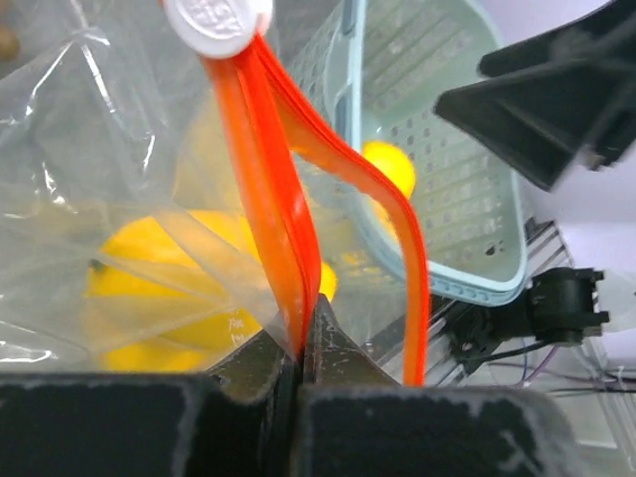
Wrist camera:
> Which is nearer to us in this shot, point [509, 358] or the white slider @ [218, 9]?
white slider @ [218, 9]
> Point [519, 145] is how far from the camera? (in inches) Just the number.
9.2
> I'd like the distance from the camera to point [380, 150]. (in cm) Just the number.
43.5
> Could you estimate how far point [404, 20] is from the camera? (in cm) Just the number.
45.5
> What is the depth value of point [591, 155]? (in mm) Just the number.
236
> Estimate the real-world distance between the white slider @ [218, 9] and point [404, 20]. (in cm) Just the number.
43.2
